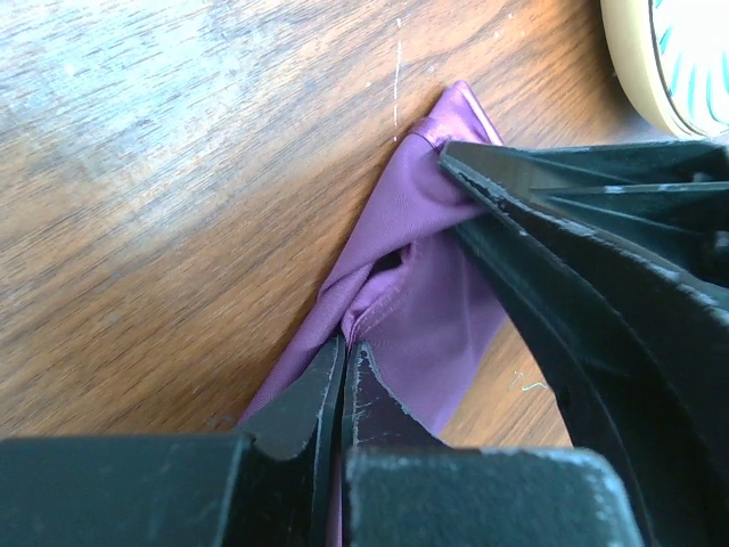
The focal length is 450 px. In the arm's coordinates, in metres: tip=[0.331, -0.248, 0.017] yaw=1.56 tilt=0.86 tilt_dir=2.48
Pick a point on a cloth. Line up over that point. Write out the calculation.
Cloth: at (428, 316)
Spot straight below the gripper: (333, 342)
Error right in the image ≈ 0.035 m
Error up in the image ≈ 0.006 m
Image right, in the arm's axes = (cos(yaw), sin(yaw)) = (cos(1.56), sin(1.56)) = (0.011, 1.000)
Image up, in the arm's axes = (-sin(yaw), cos(yaw)) = (-1.000, 0.011)
Move = error right × image right + error up × image up = 0.035 × (0.011, 1.000) + 0.006 × (-1.000, 0.011) = (-0.006, 0.035) m
Target = tip + move = (0.331, -0.248) + (-0.006, 0.035) = (0.325, -0.213) m
Distance to move = √((-0.006)² + 0.035²) = 0.036 m
Lined up to begin with (within 0.02 m)? 0.036 ≥ 0.02, so no
